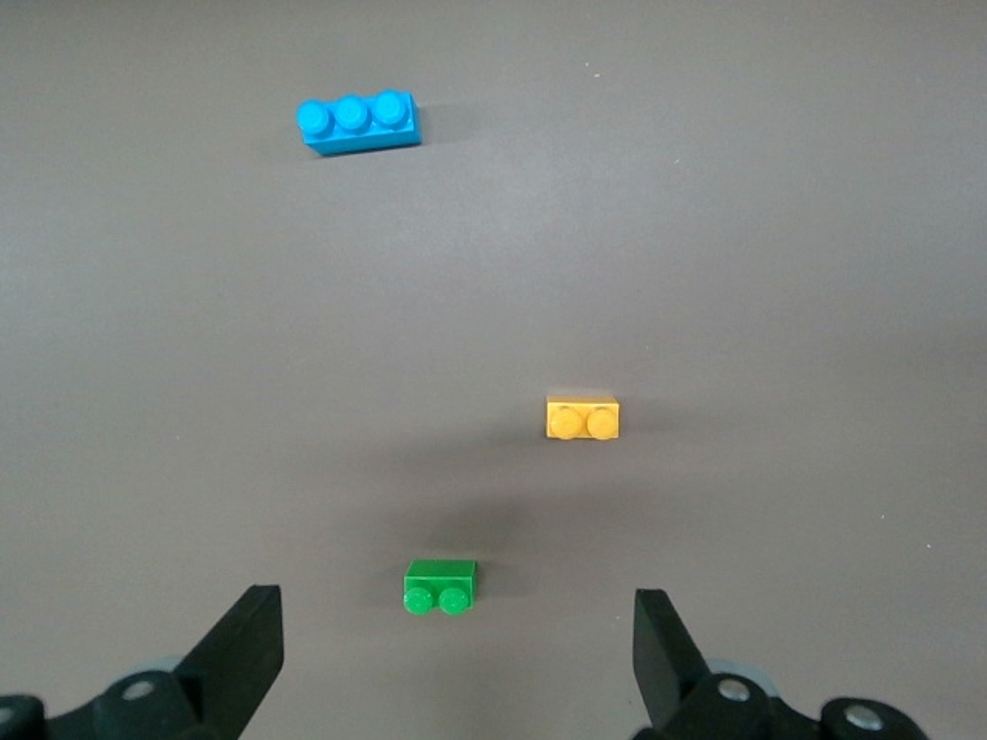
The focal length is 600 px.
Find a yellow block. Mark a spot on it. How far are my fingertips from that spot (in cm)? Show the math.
Where the fingertips would meet: pixel (460, 602), depth ≈ 16.4 cm
Yellow block: pixel (574, 417), depth ≈ 51.3 cm
Forward = object depth - fingertip depth = 51.3 - 16.4 = 34.9 cm
Right of the fingertips ≈ 7.5 cm
Down from the fingertips ≈ -2.8 cm
Total distance = √(forward² + right² + down²) = √(34.9² + 7.5² + (-2.8)²) = 35.8 cm
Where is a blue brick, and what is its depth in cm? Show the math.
Position in the image: (381, 122)
Edge pixels: (301, 129), (417, 115)
Size in the image = √((417 - 301)² + (129 - 115)²) = 117 px
Physical size ≈ 9.5 cm
Distance from the camera = focal length · physical size / size in the image = 600 · 9.5 / 117 = 48.7 cm
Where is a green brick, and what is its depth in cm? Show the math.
Position in the image: (443, 585)
Edge pixels: (404, 587), (475, 587)
Size in the image = 475 - 404 = 71 px
Physical size ≈ 6.5 cm
Distance from the camera = focal length · physical size / size in the image = 600 · 6.5 / 71 = 54.9 cm
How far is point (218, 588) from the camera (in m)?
0.595
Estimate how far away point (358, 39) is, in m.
0.516
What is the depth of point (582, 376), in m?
0.553
